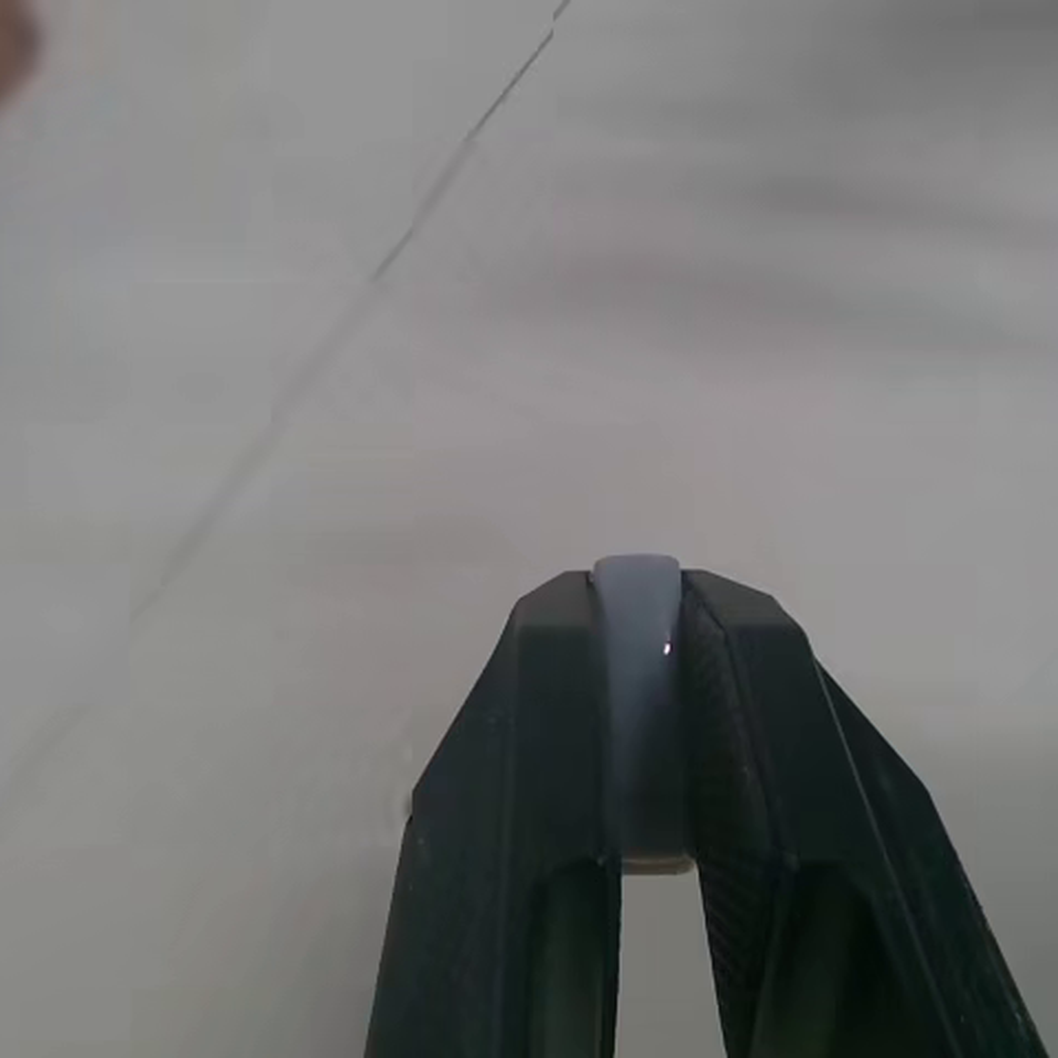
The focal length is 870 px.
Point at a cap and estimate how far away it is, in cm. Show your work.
Pixel: (640, 706)
Edges: (635, 556), (649, 873)
Apparent span = sqrt((649 - 635)^2 + (873 - 556)^2) = 317 px
True span: about 3.1 cm
Distance = focal length * true span / apparent span = 870 * 3.1 / 317 = 8.5 cm
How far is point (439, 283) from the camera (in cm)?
24.0
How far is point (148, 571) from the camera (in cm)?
19.8
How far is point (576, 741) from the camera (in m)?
0.065
